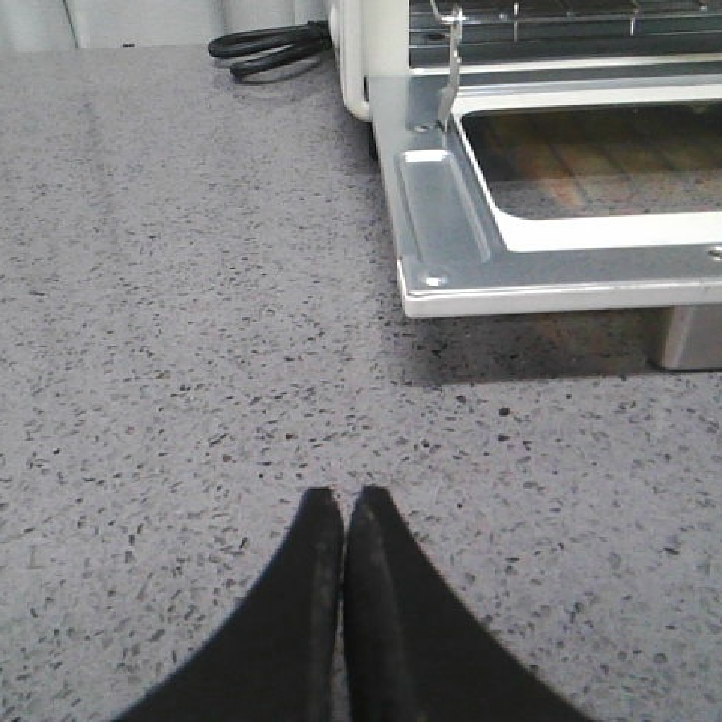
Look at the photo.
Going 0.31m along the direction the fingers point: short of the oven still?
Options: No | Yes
No

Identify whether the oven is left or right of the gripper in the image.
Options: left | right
right

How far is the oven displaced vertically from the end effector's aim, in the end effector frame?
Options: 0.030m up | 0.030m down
0.030m up

